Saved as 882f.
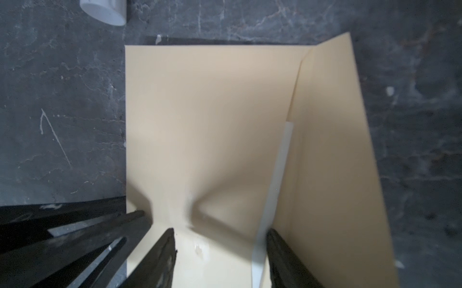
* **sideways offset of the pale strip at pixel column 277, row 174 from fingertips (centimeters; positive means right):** +3.2
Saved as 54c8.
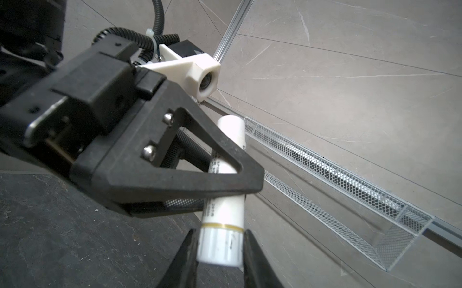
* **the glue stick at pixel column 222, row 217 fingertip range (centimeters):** 1.6
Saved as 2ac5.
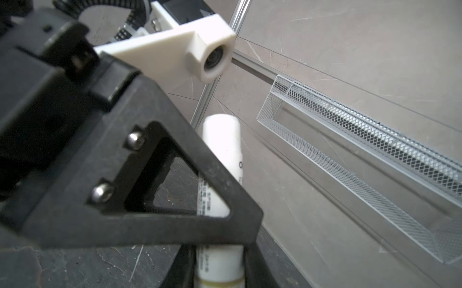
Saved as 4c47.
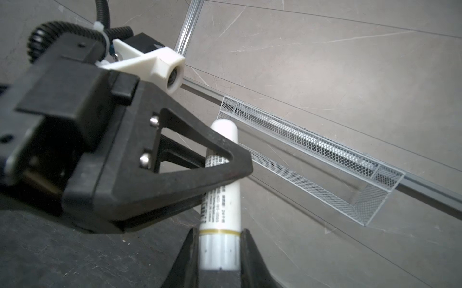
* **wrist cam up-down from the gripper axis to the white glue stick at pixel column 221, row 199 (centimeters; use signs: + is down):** -2.0
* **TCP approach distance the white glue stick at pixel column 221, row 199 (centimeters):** 0.7
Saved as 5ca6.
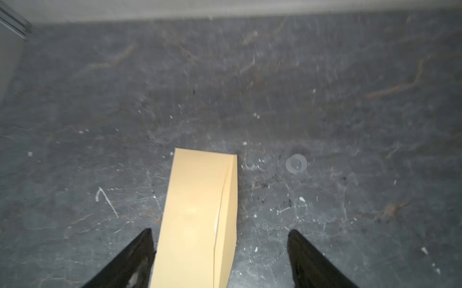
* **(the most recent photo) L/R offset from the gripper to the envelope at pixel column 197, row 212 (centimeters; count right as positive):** -3.7
